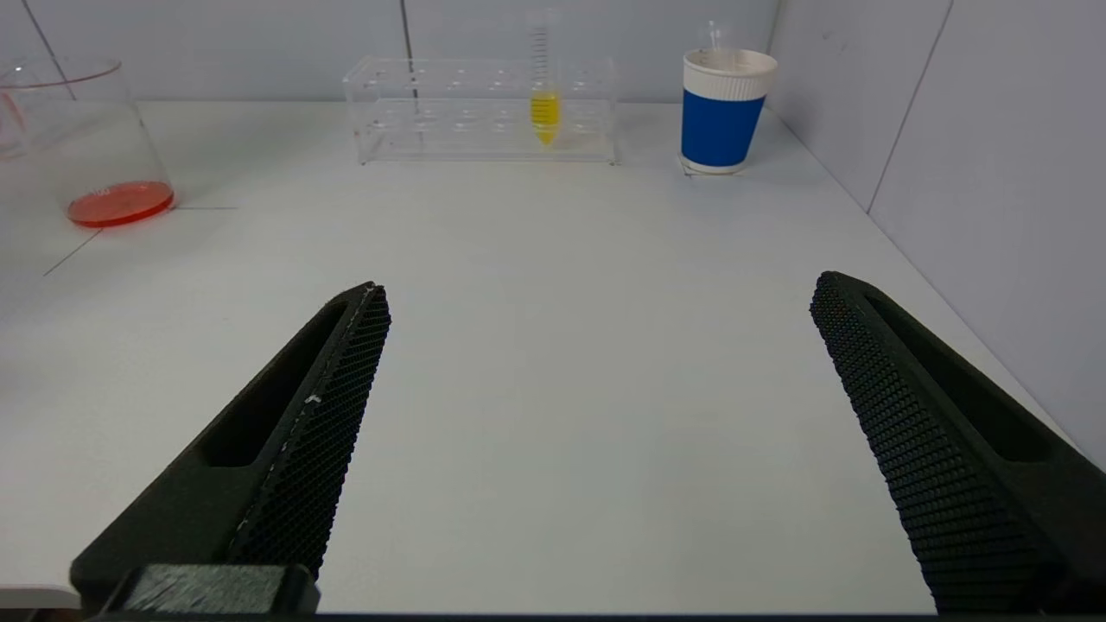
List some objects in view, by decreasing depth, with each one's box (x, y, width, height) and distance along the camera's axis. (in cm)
1. clear test tube rack: [344, 56, 276, 108], 51.8 cm
2. yellow liquid tube: [531, 90, 30, 56], 49.6 cm
3. blue white paper cup: [681, 48, 97, 127], 44.8 cm
4. clear plastic cup: [0, 57, 175, 170], 37.6 cm

